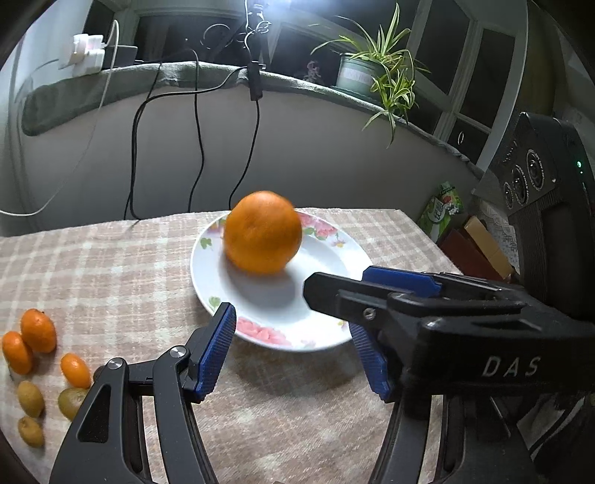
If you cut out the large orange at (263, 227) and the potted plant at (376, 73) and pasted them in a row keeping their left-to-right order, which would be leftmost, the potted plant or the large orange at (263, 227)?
the large orange
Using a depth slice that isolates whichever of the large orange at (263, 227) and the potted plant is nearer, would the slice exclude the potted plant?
yes
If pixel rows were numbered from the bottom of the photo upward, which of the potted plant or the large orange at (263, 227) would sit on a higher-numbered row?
the potted plant
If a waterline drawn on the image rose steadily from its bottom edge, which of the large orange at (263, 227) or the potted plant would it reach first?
the large orange
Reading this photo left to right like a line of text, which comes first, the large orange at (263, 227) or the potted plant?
the large orange
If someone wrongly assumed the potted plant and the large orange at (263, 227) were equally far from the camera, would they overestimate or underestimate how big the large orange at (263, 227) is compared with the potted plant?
overestimate
